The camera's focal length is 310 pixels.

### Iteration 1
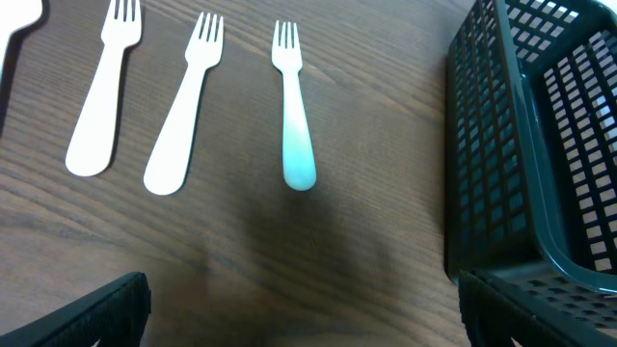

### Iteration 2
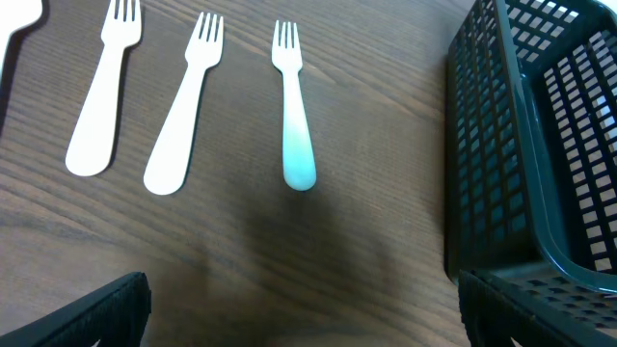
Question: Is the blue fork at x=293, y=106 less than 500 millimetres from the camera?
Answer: yes

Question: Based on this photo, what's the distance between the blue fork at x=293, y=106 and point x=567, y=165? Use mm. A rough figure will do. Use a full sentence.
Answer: The real-world distance between the blue fork at x=293, y=106 and point x=567, y=165 is approximately 236 millimetres.

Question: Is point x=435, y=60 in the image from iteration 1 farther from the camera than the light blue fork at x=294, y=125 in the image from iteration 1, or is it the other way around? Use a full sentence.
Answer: Comparing how far point x=435, y=60 in the image from iteration 1 and the light blue fork at x=294, y=125 in the image from iteration 1 are from the camera, the farther is point x=435, y=60 in the image from iteration 1.

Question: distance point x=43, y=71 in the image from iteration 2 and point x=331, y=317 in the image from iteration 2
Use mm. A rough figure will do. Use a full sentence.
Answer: The actual distance between point x=43, y=71 in the image from iteration 2 and point x=331, y=317 in the image from iteration 2 is close to 245 millimetres.

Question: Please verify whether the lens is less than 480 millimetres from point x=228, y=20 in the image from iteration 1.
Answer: yes

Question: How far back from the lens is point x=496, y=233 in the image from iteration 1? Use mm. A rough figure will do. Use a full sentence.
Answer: The camera depth at point x=496, y=233 in the image from iteration 1 is 163 millimetres.

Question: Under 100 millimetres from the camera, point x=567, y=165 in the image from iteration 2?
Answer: no

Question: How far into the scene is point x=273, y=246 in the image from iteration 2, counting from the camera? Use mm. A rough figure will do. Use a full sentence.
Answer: The estimated depth of point x=273, y=246 in the image from iteration 2 from the camera is 189 millimetres.

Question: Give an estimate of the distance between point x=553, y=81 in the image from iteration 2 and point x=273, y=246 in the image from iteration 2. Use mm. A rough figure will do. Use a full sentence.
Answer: Point x=553, y=81 in the image from iteration 2 and point x=273, y=246 in the image from iteration 2 sit about 321 millimetres from each other.

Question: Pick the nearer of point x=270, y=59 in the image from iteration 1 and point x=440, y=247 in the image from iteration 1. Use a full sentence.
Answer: For point x=270, y=59 in the image from iteration 1 versus point x=440, y=247 in the image from iteration 1, closer to the camera is point x=440, y=247 in the image from iteration 1.

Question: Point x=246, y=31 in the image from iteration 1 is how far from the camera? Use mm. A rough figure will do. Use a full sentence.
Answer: The camera is separated from point x=246, y=31 in the image from iteration 1 by 278 millimetres.

